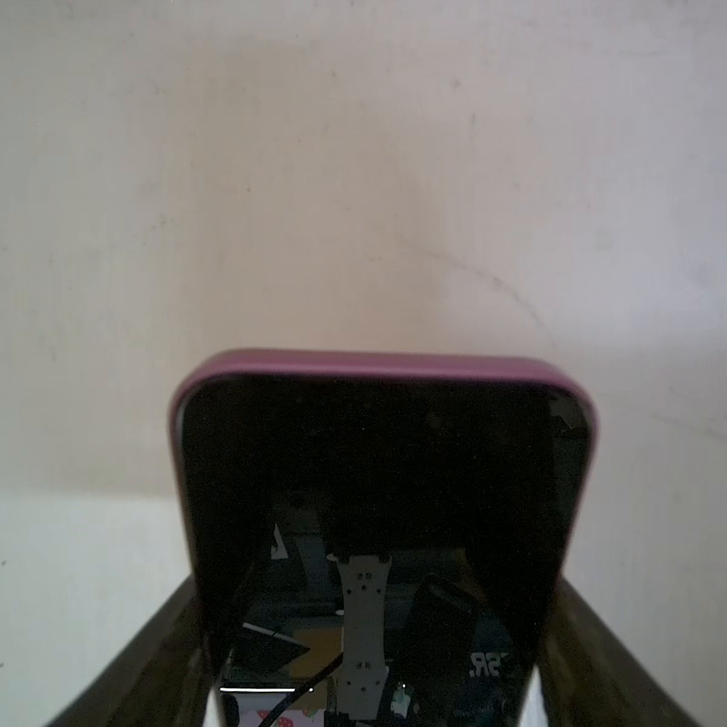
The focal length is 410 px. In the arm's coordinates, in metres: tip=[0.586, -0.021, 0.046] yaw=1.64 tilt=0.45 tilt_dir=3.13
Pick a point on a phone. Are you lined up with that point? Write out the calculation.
Phone: pixel (375, 629)
Going straight down, the gripper lands at: (377, 590)
Gap right in the image ~ -0.001 m
Gap up in the image ~ -0.001 m
Image right, in the arm's axes = (cos(yaw), sin(yaw)) = (cos(1.64), sin(1.64)) = (-0.069, 0.998)
Image up, in the arm's axes = (-sin(yaw), cos(yaw)) = (-0.998, -0.069)
Move = gap right * image right + gap up * image up = -0.001 * (-0.069, 0.998) + (-0.001) * (-0.998, -0.069) = (0.001, -0.001) m
Goal = tip + move = (0.586, -0.021) + (0.001, -0.001) = (0.587, -0.022) m
Distance to move = sqrt(0.001**2 + (-0.001)**2) = 0.001 m
Lined up (within 0.02 m)? 0.001 < 0.02, so yes
